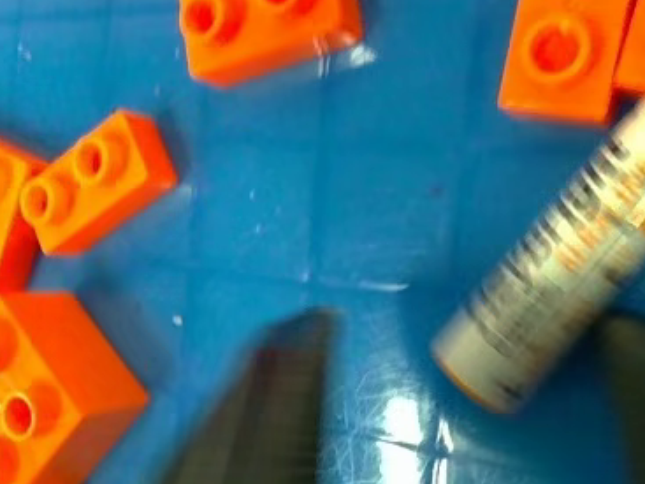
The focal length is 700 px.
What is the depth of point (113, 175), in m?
0.136
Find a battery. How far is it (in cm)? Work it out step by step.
Pixel: (580, 275)
Edges: (538, 218), (619, 289)
Apparent span = sqrt((619 - 538)**2 + (289 - 218)**2) = 108 px
True span ~ 1.6 cm
Distance from the camera = focal length * true span / apparent span = 700 * 1.6 / 108 = 10.4 cm
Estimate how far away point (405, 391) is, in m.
0.121
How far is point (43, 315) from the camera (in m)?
0.141
